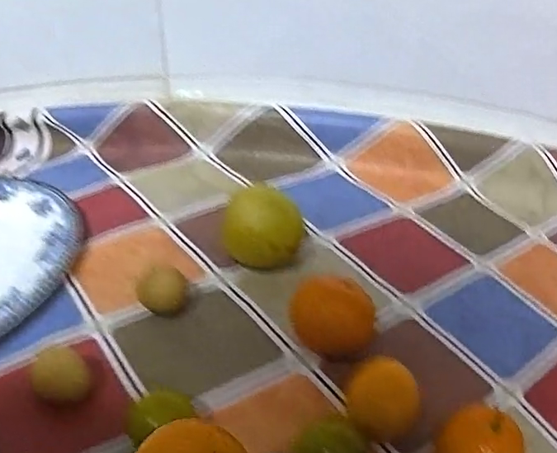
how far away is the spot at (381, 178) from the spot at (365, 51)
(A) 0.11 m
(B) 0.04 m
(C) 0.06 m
(A) 0.11 m
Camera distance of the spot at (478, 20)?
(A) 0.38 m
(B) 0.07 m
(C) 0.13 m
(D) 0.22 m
(A) 0.38 m
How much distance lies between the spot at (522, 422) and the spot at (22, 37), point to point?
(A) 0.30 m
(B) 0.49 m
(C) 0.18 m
(B) 0.49 m
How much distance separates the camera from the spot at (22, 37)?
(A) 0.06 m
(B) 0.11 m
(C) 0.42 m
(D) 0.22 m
(C) 0.42 m
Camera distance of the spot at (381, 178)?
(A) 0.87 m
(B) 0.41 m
(B) 0.41 m
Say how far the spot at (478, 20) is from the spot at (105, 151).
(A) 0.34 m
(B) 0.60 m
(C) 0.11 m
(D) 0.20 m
(A) 0.34 m
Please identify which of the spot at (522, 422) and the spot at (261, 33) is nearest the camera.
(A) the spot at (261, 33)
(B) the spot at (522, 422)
(B) the spot at (522, 422)
